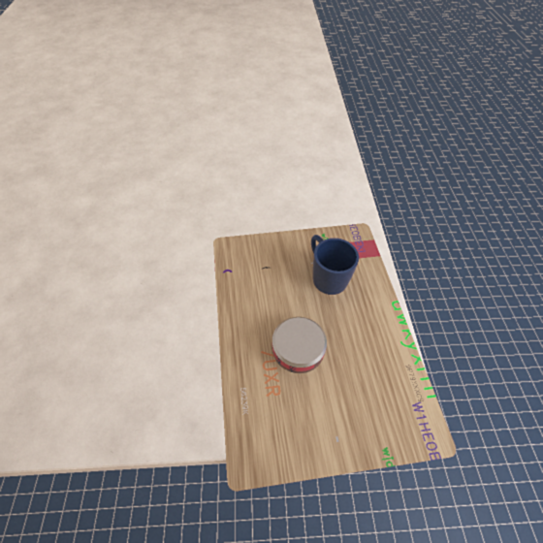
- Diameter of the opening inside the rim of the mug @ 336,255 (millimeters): 66
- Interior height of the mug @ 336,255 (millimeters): 72
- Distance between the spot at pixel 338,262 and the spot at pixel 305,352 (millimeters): 195
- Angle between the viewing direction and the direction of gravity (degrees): 35
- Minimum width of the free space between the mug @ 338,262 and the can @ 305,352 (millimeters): 71
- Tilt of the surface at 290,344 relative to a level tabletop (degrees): 0
